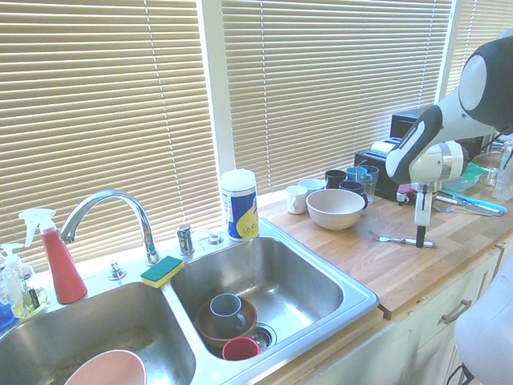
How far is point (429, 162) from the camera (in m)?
0.731
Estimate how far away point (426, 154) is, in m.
0.734
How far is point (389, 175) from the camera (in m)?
0.776
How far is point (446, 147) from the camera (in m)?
0.733
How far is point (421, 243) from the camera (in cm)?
89.8
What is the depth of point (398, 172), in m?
0.744
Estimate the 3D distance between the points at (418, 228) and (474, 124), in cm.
40.0
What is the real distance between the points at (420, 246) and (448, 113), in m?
0.460
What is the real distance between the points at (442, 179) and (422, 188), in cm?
9.4
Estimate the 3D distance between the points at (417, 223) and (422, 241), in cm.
9.5
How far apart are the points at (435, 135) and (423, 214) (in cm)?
28.4
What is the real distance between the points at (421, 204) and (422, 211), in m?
0.019
